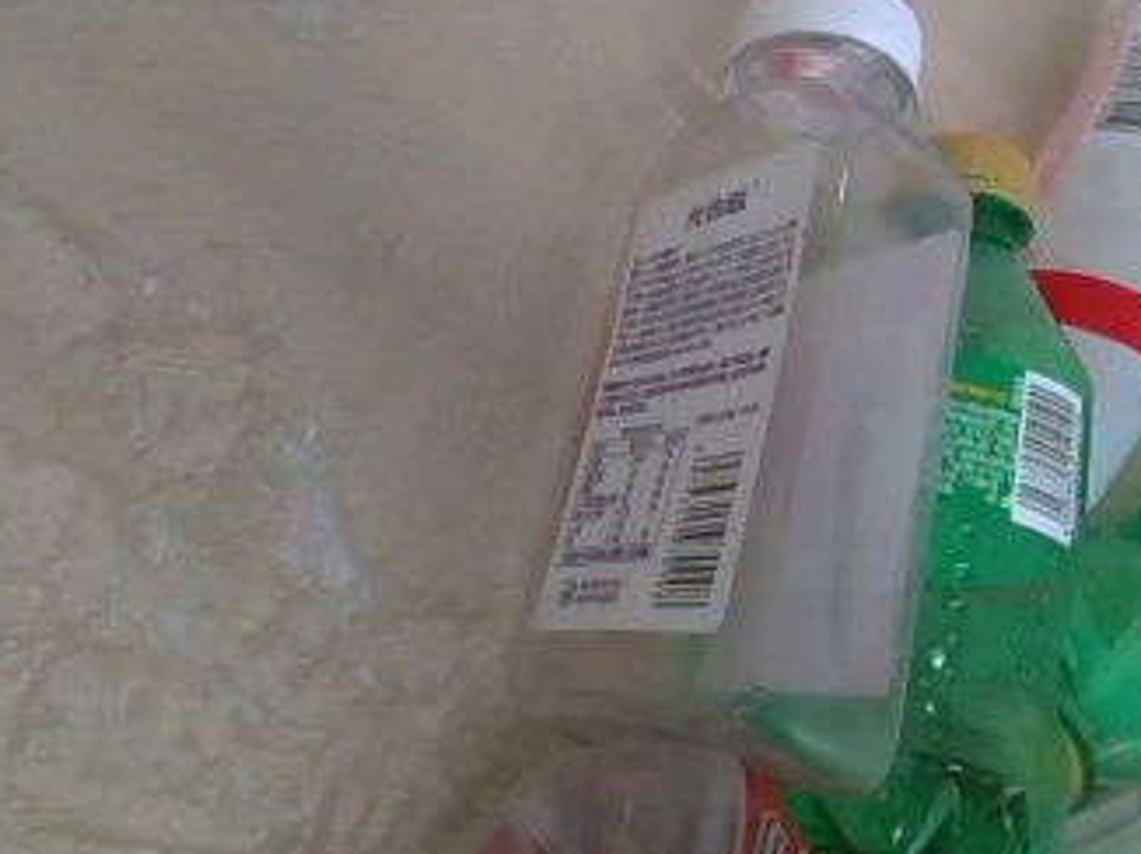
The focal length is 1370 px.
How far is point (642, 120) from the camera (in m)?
0.307
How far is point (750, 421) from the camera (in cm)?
23.3
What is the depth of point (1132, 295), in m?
0.328
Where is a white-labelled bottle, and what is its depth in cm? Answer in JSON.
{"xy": [726, 593], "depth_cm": 21.7}
